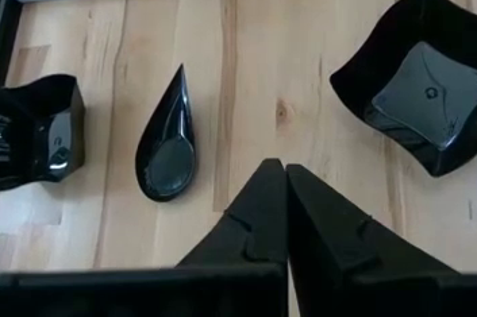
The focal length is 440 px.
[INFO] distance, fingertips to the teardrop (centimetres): 21.7
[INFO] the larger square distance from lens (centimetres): 26.4
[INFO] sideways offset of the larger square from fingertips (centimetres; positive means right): 10.5
